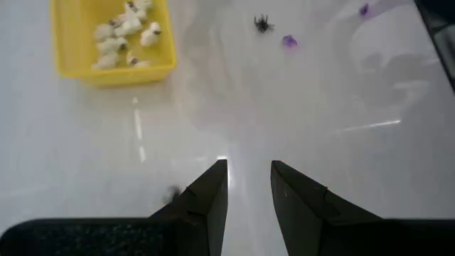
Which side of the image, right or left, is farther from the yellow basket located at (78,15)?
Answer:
right
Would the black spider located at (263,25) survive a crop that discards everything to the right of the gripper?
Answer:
no
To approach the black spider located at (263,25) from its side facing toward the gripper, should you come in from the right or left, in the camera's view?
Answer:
left
